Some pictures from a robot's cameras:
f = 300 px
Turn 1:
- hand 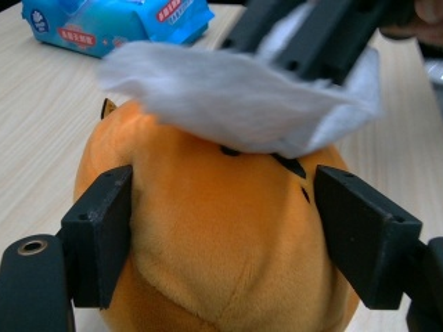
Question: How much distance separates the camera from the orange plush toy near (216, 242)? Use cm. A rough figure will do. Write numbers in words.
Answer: seven centimetres

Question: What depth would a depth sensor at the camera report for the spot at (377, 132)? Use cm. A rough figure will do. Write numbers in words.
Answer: twenty-four centimetres

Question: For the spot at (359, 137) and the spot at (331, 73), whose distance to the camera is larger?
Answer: the spot at (359, 137)

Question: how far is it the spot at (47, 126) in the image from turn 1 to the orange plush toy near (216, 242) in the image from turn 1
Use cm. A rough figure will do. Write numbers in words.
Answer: twenty-four centimetres

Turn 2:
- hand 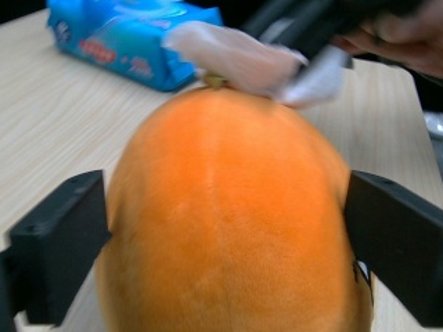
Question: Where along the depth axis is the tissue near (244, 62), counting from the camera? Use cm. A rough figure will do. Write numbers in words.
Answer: twelve centimetres

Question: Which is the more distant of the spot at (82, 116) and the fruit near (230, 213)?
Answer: the spot at (82, 116)

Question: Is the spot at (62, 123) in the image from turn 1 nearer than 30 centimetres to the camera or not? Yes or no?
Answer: yes

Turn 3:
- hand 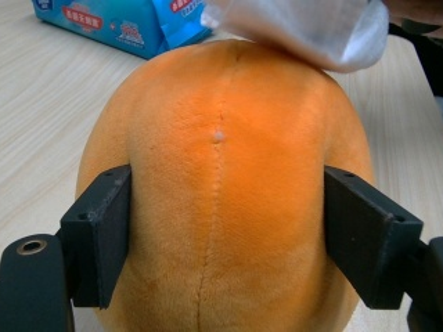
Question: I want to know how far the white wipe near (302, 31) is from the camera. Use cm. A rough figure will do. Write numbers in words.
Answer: ten centimetres

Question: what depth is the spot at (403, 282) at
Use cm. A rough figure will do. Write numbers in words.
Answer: seven centimetres

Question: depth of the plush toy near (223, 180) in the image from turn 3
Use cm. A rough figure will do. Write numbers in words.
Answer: seven centimetres

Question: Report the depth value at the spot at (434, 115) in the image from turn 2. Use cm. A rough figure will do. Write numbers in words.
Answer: one hundred forty-six centimetres

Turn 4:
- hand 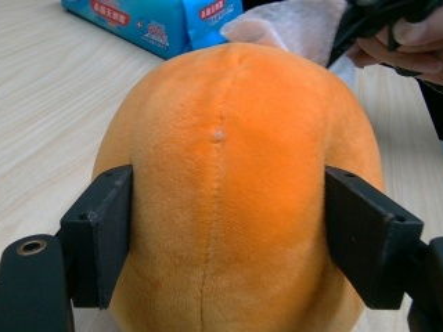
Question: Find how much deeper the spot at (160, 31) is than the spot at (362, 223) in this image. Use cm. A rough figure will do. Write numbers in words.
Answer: twenty-two centimetres

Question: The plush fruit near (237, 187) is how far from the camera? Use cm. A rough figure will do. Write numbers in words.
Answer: eight centimetres

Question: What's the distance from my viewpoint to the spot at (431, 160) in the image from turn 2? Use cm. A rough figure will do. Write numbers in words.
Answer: twenty-eight centimetres

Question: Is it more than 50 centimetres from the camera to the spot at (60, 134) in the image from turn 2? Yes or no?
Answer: no

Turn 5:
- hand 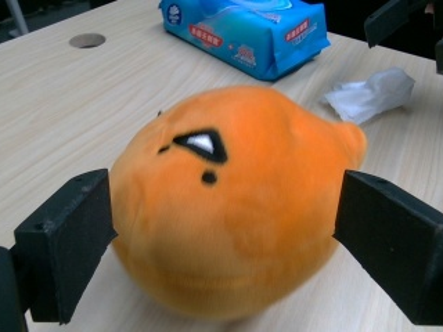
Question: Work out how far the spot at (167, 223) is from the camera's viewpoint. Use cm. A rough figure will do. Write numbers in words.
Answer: eleven centimetres

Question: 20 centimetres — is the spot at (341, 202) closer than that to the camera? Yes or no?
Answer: yes

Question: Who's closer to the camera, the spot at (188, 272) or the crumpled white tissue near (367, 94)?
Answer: the spot at (188, 272)

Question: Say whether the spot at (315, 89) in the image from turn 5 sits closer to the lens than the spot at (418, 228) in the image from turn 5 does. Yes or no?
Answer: no

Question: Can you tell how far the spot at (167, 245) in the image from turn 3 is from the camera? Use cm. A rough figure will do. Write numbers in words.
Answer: eight centimetres

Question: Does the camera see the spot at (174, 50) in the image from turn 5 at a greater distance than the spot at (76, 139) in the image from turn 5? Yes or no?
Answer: yes

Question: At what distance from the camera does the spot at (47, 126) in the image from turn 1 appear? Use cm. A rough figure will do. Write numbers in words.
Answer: twenty-five centimetres

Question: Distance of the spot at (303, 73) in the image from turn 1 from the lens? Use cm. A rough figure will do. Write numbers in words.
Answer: seven centimetres

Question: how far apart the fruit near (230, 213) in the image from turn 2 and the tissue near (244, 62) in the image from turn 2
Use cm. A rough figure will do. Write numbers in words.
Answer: seven centimetres

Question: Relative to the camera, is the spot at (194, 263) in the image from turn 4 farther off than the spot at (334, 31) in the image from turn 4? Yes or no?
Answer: no

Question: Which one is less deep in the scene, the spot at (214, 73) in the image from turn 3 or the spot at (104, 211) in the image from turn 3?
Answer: the spot at (104, 211) in the image from turn 3

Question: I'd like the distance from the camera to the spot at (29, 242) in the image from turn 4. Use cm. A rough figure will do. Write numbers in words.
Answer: six centimetres

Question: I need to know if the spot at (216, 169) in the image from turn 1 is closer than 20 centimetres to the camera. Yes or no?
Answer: yes

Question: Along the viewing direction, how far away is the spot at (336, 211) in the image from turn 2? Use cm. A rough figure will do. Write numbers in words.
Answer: ten centimetres

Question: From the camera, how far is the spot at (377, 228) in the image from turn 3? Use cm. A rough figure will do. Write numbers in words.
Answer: seven centimetres

